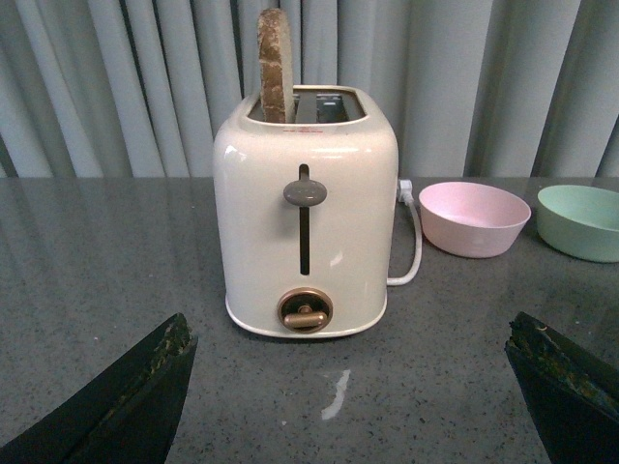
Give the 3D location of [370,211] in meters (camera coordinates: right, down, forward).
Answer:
(0.039, -0.017, 0.244)

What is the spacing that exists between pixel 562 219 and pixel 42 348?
494 mm

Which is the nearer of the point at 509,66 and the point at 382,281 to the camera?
the point at 382,281

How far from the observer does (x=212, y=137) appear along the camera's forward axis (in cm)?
58.2

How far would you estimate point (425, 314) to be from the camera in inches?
12.98

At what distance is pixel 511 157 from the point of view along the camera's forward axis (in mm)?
599

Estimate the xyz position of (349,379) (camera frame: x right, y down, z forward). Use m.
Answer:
(0.028, 0.100, 0.271)

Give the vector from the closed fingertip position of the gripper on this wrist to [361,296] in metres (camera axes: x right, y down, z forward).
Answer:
(0.028, 0.020, 0.172)

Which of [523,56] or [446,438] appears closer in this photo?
[446,438]

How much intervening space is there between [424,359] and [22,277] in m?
0.384

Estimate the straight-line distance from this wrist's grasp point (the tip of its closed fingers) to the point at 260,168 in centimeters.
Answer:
14.6

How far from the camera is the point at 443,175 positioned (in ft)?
2.030

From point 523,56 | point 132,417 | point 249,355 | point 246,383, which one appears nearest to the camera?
point 132,417

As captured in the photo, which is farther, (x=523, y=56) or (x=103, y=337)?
(x=523, y=56)

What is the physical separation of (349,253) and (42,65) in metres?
0.534

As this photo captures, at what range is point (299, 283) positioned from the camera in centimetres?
26.1

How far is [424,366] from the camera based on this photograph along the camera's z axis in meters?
0.281

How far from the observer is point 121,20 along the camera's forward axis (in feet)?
1.614

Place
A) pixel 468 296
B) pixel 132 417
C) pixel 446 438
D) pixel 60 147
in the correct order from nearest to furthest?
1. pixel 132 417
2. pixel 446 438
3. pixel 468 296
4. pixel 60 147

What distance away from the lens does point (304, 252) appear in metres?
0.248

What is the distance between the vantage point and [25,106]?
56.9 centimetres

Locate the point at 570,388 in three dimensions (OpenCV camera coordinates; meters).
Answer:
(0.053, 0.030, 0.077)

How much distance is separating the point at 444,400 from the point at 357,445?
0.068 m

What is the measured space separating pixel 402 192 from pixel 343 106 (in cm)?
19.9

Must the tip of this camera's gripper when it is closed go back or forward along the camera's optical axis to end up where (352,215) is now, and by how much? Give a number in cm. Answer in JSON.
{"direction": "forward", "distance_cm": 13.9}

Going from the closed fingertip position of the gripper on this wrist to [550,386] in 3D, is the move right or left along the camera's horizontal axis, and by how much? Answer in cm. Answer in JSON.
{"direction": "right", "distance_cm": 4.3}
